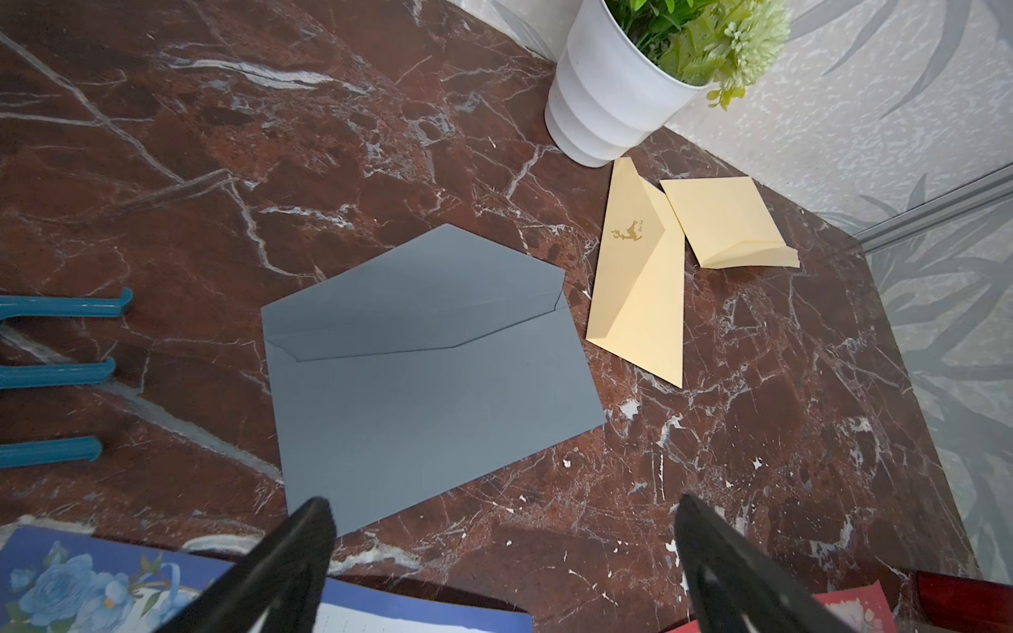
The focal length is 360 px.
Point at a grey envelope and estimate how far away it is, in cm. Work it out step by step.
Pixel: (427, 363)
Opposite edges: (277, 430), (567, 306)
Span in pixels = sqrt((567 - 277)^2 + (430 - 306)^2) = 315 px
Physical span: about 21.8 cm
Distance from the camera = focal length * physical span / span in pixels = 360 * 21.8 / 315 = 24.9 cm
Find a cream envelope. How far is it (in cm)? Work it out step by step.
Pixel: (634, 324)
Opposite edges: (634, 364), (637, 174)
Span in pixels = sqrt((637 - 634)^2 + (364 - 174)^2) = 190 px
Physical span: about 19.0 cm
Distance from the camera = focal length * physical span / span in pixels = 360 * 19.0 / 190 = 36.0 cm
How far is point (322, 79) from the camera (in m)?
0.28
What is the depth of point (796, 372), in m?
0.42
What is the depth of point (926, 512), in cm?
44.4
